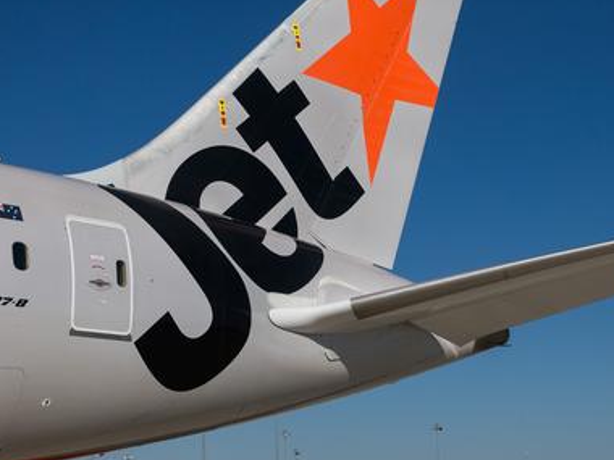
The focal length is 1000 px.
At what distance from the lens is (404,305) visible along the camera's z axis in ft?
38.6

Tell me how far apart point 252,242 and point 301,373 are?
183cm

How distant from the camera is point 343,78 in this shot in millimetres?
14682

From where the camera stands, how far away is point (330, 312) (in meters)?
12.5

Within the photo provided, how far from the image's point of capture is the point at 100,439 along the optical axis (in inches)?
458

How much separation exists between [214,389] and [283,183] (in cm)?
343

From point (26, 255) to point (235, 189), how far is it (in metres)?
3.86

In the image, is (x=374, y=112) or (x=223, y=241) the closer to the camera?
(x=223, y=241)

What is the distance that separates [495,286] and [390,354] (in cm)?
249

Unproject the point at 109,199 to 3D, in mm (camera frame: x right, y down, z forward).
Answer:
(-2341, -363, 11934)

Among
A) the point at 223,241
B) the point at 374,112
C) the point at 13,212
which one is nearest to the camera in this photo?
the point at 13,212

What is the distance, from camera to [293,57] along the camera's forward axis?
1437 cm

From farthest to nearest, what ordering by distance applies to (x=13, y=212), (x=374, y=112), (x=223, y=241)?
(x=374, y=112)
(x=223, y=241)
(x=13, y=212)

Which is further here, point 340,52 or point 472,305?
point 340,52

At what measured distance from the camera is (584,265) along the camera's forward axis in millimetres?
10581

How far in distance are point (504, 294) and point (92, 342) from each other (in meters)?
4.67

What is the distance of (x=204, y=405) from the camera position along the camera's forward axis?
12.1 meters

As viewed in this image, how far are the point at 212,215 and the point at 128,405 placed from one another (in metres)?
2.95

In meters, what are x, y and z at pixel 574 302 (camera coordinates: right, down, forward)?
(3.11, 0.85, 11.44)

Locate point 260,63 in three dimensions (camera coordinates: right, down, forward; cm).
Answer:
(-65, -235, 1416)

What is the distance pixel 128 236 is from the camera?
11528 millimetres

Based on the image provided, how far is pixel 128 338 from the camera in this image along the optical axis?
1115 centimetres

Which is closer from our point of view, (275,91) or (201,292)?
(201,292)
